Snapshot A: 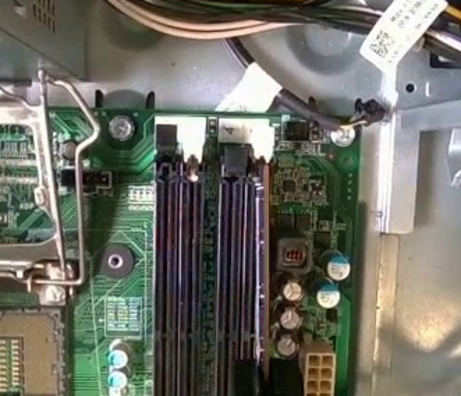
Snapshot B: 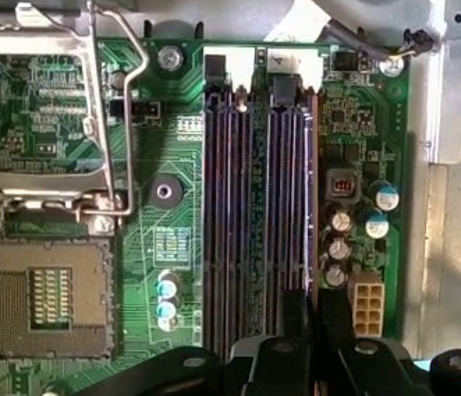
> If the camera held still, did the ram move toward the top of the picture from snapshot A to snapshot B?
Yes.
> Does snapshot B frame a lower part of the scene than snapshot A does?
Yes.
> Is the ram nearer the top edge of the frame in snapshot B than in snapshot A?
Yes.
